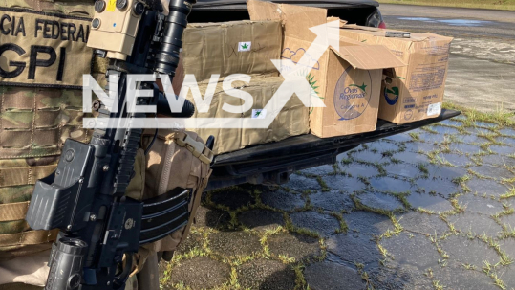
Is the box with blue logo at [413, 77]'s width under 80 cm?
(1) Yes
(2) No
1
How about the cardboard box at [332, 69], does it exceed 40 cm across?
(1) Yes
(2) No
2
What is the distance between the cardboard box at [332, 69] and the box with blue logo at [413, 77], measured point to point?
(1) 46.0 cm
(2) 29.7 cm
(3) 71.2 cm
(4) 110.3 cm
1
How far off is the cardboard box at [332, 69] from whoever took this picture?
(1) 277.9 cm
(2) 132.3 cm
1
